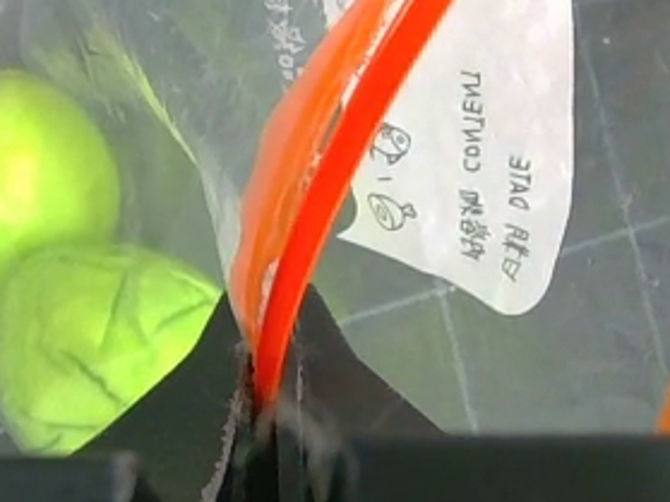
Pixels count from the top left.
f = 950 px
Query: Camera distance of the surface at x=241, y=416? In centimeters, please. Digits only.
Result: 9.6
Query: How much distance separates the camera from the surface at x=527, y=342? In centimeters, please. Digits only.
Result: 42.2
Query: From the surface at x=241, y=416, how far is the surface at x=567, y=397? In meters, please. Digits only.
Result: 0.355
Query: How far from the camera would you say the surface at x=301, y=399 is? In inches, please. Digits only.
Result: 3.9
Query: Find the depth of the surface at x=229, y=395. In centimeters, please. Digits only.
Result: 10.1
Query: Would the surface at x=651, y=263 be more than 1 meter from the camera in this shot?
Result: No
